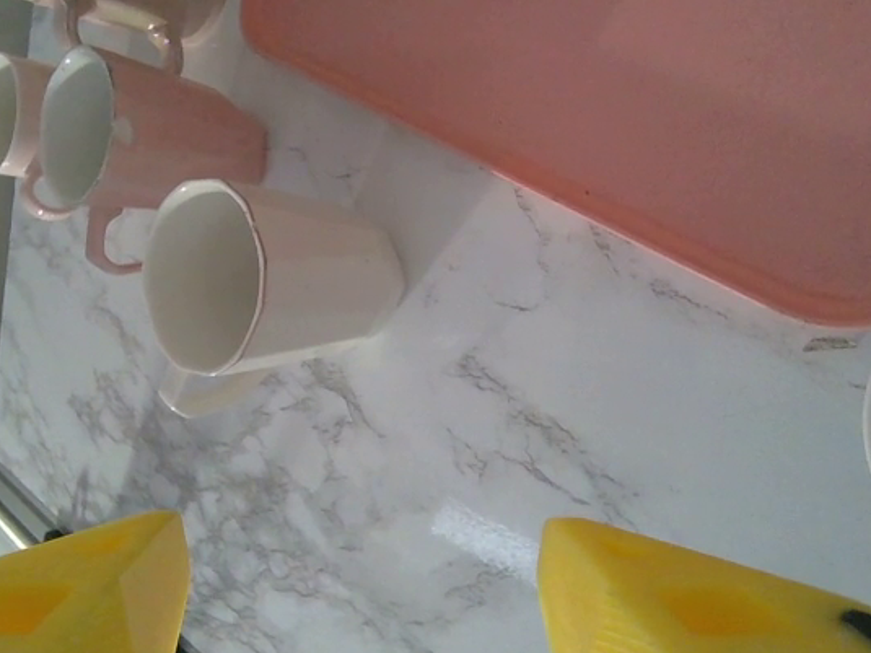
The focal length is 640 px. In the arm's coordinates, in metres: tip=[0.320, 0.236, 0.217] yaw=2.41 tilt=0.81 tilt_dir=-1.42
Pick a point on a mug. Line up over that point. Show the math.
Mug: pixel (264, 280)
Spot straight below the gripper: (693, 412)
Error right in the image ≈ -0.126 m
Error up in the image ≈ 0.051 m
Image right, in the arm's axes = (cos(yaw), sin(yaw)) = (cos(2.41), sin(2.41)) = (-0.744, 0.668)
Image up, in the arm's axes = (-sin(yaw), cos(yaw)) = (-0.668, -0.744)
Move = error right × image right + error up × image up = -0.126 × (-0.744, 0.668) + 0.051 × (-0.668, -0.744) = (0.060, -0.122) m
Target = tip + move = (0.320, 0.236) + (0.060, -0.122) = (0.380, 0.114) m
Distance to move = √(0.060² + (-0.122)²) = 0.136 m
Lined up before moving (within 0.02 m)? 0.136 ≥ 0.02, so no
